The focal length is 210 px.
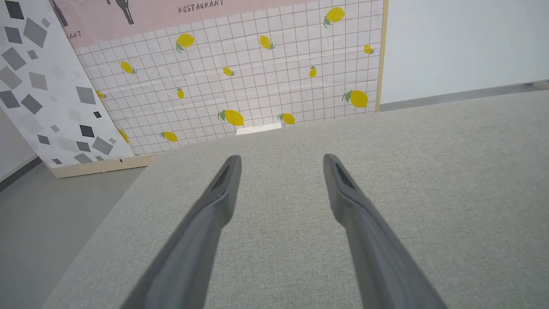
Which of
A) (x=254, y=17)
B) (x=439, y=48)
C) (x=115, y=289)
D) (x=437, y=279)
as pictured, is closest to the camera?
(x=437, y=279)

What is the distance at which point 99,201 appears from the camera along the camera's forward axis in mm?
986

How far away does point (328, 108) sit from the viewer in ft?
3.25

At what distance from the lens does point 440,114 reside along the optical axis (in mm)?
422

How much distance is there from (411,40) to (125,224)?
1.30m

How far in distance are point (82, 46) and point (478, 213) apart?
1.26 metres

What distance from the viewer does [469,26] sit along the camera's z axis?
3.184 ft

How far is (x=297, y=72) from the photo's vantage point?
2.950 feet

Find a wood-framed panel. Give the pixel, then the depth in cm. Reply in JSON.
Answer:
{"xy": [257, 77], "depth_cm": 90.6}

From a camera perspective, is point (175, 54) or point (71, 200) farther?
point (71, 200)

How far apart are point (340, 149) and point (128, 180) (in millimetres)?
1143

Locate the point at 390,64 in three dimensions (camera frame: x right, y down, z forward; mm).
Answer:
(596, -420, 1057)

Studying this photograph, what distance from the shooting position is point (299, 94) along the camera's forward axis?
949 millimetres

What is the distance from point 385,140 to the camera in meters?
0.37

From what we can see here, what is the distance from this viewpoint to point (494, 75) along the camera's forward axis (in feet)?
3.60

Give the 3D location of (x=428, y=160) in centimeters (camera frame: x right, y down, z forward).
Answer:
(22.7, 2.0, 30.4)

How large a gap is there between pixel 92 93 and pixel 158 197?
0.90 m

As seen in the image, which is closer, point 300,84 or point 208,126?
point 300,84
